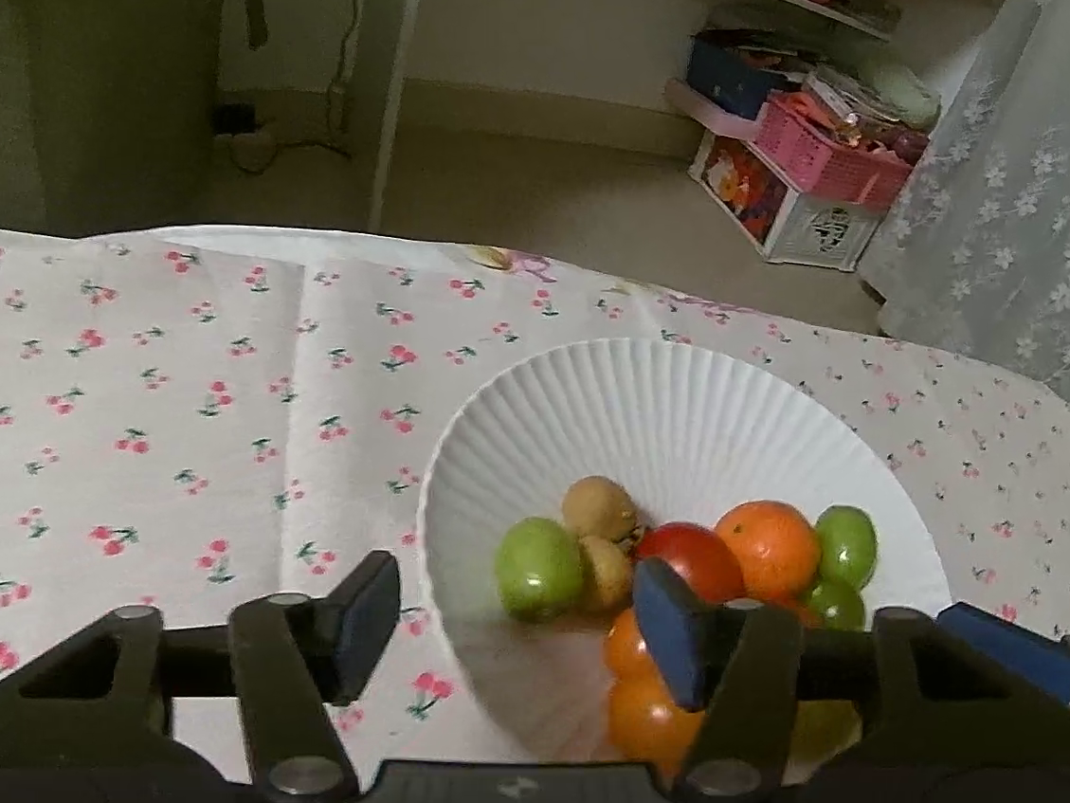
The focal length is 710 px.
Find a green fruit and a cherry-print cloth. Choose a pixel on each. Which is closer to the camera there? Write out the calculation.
Green fruit: pixel (540, 578), depth ≈ 20.5 cm
Cherry-print cloth: pixel (193, 424), depth ≈ 26.8 cm
Depths: 20.5 < 26.8
Answer: green fruit
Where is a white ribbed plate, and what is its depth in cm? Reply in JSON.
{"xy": [698, 432], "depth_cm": 29.5}
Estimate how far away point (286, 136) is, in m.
1.089
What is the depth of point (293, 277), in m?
0.340
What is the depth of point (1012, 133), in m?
0.795
